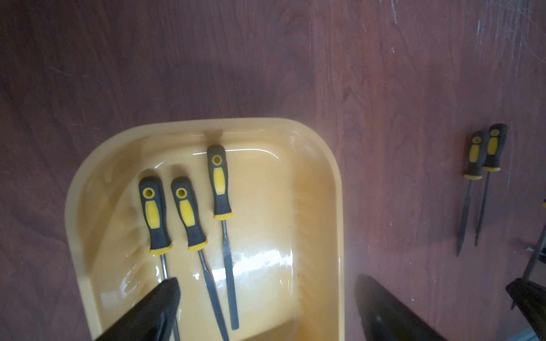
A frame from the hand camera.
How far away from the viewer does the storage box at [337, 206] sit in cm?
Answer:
14.2
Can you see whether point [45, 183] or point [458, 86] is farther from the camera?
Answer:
point [458, 86]
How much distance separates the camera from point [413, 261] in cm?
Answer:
27.0
